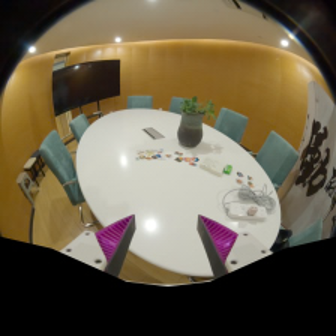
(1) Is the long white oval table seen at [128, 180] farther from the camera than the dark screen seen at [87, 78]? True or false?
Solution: False
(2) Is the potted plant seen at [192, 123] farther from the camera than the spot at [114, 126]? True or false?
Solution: False
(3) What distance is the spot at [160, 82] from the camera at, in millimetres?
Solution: It's roughly 3169 mm from the lens.
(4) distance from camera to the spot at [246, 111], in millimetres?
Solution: Somewhere near 2302 mm.
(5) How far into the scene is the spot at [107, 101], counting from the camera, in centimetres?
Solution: Maybe 328.7 cm.
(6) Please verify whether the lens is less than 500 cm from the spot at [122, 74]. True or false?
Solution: True
